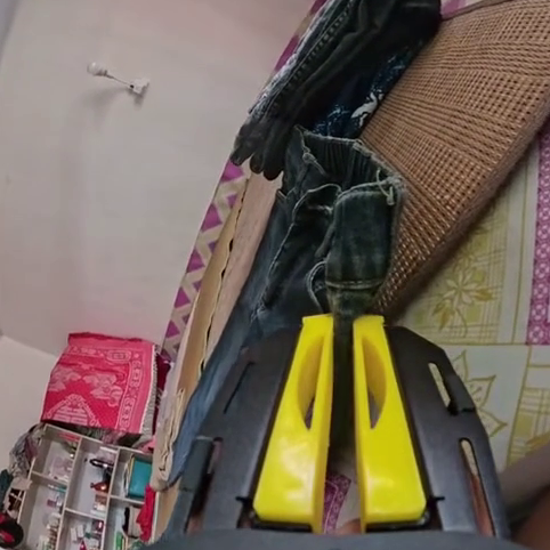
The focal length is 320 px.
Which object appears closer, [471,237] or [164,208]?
[471,237]

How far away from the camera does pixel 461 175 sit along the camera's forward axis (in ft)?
0.67

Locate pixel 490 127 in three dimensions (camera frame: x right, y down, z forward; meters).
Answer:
(0.147, -0.114, 0.189)

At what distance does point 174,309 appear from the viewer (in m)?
2.91

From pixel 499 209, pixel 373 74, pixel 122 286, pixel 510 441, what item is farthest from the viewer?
pixel 122 286

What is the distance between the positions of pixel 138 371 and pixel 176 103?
2.29 metres

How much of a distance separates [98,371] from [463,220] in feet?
10.94

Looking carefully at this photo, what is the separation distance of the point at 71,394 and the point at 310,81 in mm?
3188

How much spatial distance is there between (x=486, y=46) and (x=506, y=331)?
0.892ft

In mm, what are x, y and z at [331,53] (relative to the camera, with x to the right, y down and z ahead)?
(67, -340, 433)

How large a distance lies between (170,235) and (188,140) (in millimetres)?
737

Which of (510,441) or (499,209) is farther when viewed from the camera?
(499,209)

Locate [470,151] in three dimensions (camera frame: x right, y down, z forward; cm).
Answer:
(13.8, -9.7, 20.3)

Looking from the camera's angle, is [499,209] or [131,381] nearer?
[499,209]

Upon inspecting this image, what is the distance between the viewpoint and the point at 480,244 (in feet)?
0.57

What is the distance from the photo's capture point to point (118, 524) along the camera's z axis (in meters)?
2.21

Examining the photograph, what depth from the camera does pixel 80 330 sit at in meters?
3.09

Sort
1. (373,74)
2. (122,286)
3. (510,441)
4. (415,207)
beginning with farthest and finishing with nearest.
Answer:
(122,286), (373,74), (415,207), (510,441)

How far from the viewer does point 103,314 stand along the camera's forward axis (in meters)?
2.98

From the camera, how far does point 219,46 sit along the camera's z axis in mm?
1813

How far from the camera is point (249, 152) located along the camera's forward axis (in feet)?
2.04

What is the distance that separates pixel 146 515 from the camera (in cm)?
175.2

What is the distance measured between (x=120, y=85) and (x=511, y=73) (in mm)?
2448
